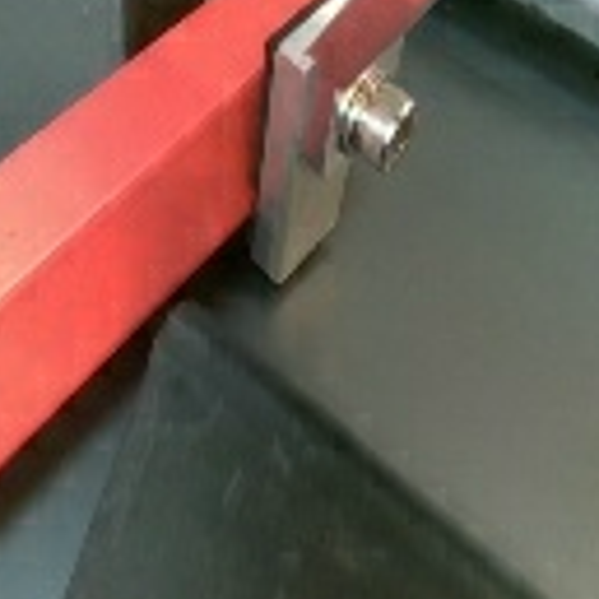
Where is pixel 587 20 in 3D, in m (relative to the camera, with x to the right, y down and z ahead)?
(0.065, -0.048, 0.180)

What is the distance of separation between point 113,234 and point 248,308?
0.032 metres

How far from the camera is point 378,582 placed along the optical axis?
0.278 ft

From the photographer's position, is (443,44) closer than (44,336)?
No

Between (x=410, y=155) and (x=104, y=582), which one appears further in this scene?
(x=410, y=155)

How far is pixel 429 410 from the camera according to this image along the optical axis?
137 mm

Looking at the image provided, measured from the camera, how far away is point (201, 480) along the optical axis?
9.1cm

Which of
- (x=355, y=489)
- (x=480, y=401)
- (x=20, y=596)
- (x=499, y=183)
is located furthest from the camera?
(x=499, y=183)

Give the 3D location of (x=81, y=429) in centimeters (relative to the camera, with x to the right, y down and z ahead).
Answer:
(-3.8, 1.7, 12.2)

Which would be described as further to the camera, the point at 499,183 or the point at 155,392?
the point at 499,183

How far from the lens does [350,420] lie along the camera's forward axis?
0.438 ft

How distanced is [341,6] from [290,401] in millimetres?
64

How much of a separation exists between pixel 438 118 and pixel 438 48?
0.066 feet

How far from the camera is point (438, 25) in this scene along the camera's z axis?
0.195m

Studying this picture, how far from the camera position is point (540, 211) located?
0.167 meters

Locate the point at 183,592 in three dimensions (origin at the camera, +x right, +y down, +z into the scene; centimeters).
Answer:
(-1.5, 2.8, 9.2)

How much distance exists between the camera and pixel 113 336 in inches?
5.04

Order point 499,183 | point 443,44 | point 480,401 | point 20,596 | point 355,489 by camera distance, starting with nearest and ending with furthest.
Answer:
point 355,489 < point 20,596 < point 480,401 < point 499,183 < point 443,44

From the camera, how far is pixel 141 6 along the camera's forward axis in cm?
14.5

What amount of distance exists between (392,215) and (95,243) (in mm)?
68

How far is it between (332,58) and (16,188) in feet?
0.182

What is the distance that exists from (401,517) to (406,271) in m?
0.072

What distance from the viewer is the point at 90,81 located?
16.5cm
